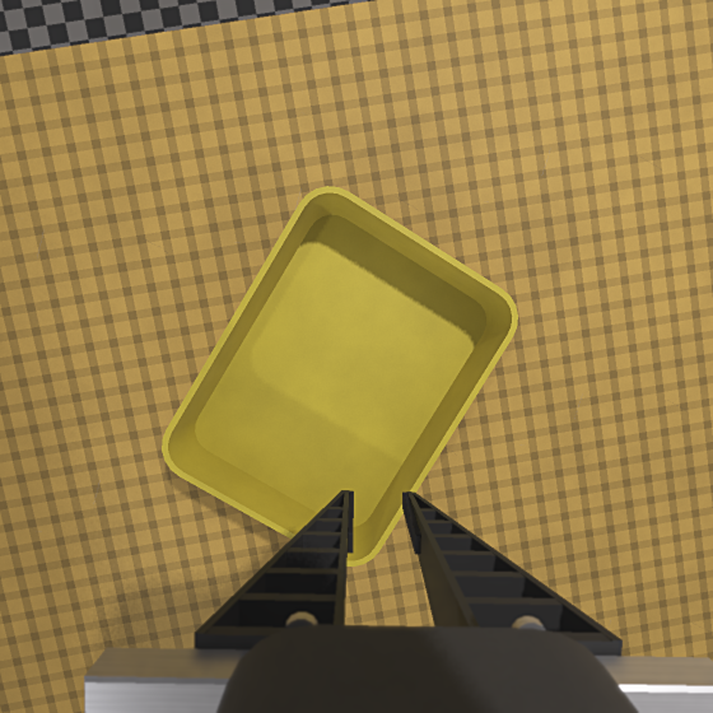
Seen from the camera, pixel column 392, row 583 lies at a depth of 278 millimeters.
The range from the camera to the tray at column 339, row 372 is 263 millimeters.
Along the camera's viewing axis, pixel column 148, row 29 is 838 millimeters out.
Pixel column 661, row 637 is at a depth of 288 millimeters.
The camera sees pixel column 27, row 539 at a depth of 266 millimeters.
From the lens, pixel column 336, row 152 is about 256 millimeters away.
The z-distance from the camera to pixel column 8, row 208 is 251 millimeters.
